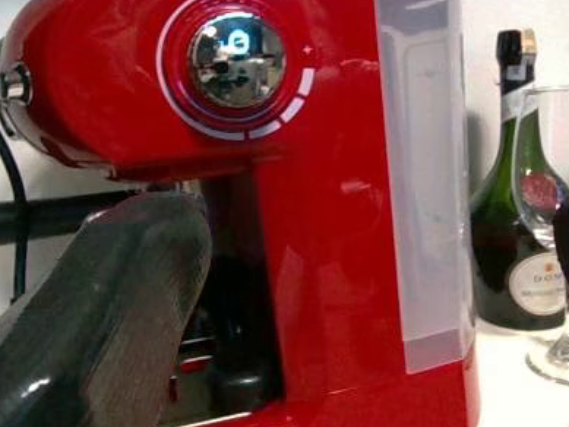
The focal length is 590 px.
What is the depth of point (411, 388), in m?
0.316
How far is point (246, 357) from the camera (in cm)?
33.1
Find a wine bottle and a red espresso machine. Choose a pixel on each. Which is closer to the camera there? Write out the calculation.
Wine bottle: at (517, 277), depth ≈ 44.8 cm
Red espresso machine: at (296, 87), depth ≈ 28.0 cm
Depths: 28.0 < 44.8
Closer to the camera: red espresso machine
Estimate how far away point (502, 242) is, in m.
0.453
